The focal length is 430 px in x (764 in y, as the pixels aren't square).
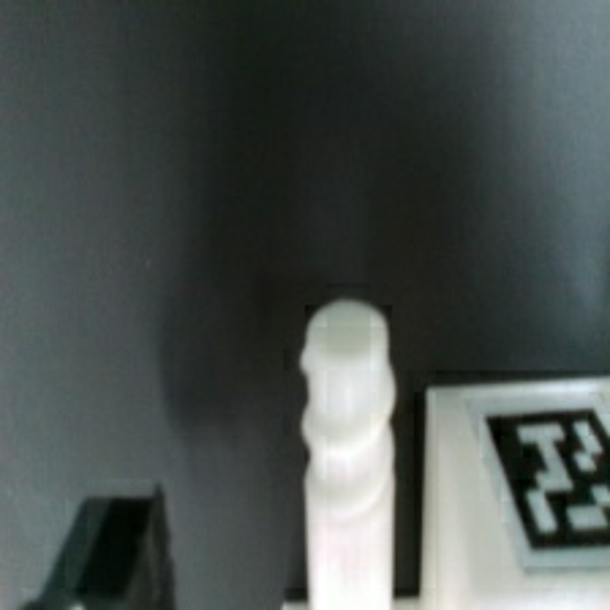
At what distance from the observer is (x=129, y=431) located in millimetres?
90

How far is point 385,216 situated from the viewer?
3.06 inches

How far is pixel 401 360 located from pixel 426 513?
2.0cm

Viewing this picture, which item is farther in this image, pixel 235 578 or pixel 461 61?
pixel 235 578

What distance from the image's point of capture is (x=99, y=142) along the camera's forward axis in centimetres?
7.6

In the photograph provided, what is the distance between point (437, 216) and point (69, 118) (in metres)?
0.066

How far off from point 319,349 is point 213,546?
4.9 centimetres

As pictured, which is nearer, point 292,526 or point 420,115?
point 420,115

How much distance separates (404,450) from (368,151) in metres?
0.036

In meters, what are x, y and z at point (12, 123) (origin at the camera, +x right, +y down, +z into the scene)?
(-0.052, -0.018, 0.076)

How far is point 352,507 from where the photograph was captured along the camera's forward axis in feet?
0.218

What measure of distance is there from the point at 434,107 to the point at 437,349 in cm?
2.6

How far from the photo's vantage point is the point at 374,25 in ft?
0.231

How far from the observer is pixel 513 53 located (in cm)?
7.1

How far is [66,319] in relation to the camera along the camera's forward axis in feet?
0.277

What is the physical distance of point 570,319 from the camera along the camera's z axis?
0.081 m

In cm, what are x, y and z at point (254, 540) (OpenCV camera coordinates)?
(-1.2, 3.0, 9.5)

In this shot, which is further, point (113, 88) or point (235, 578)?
point (235, 578)

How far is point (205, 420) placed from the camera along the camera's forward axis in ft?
0.290

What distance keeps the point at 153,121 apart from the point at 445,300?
0.183ft

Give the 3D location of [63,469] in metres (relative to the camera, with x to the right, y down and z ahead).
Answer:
(-0.052, 0.020, 0.092)
